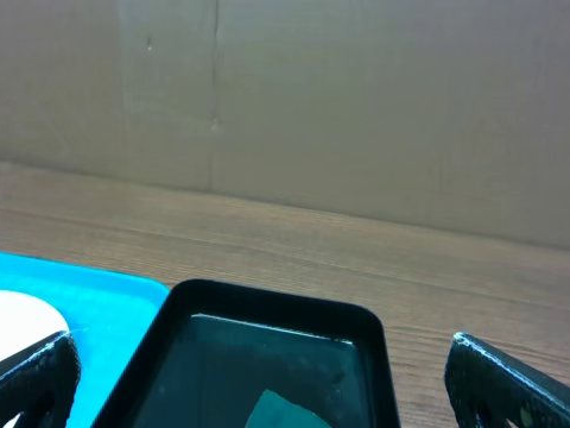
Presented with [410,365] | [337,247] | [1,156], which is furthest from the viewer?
[1,156]

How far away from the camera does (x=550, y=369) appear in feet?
1.227

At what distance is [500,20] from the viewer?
0.503m

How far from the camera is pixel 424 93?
548 mm

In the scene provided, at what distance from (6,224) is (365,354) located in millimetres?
469

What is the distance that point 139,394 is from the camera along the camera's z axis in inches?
10.83

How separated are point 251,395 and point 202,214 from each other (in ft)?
1.073

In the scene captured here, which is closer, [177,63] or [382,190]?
[177,63]

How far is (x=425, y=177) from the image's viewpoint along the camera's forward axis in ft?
1.969

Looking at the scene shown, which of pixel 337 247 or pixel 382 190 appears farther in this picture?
pixel 382 190

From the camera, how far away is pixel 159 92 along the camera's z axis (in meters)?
0.582

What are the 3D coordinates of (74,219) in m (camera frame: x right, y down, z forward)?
(-0.291, 0.007, 0.512)

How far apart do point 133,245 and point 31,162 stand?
1.183 ft

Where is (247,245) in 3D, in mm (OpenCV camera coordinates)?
(-51, 42, 511)

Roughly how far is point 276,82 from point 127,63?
0.751ft

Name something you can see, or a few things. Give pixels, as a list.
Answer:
- sponge [293,411]

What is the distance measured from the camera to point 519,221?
616 mm

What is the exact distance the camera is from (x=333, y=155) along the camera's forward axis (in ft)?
1.968
